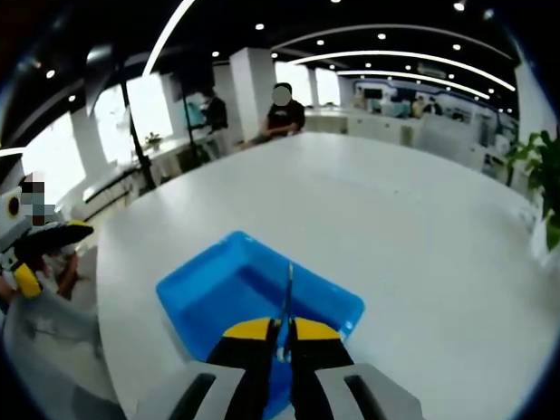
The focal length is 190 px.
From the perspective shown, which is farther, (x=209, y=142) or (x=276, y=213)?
(x=209, y=142)

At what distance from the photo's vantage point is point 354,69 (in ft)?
14.399

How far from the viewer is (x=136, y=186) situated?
1.769 m

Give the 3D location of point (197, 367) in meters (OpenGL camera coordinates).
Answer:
(-0.029, -0.054, -0.046)

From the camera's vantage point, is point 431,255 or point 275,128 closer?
point 431,255

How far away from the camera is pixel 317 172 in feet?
1.689

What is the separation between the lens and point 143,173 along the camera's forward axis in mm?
717

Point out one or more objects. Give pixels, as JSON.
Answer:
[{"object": "tweezers", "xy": [288, 297]}]

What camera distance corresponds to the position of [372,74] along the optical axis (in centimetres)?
407.9

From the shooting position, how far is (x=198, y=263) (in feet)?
0.644

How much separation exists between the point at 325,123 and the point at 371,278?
3.078 m

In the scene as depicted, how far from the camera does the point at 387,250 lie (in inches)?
9.52

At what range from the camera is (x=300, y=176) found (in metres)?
0.501

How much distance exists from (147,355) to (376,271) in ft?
0.993

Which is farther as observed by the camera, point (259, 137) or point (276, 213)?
point (259, 137)

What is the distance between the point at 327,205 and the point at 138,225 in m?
0.457

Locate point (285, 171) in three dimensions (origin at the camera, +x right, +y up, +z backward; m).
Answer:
(0.017, 0.111, -0.549)

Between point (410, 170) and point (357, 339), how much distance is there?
54.0 centimetres
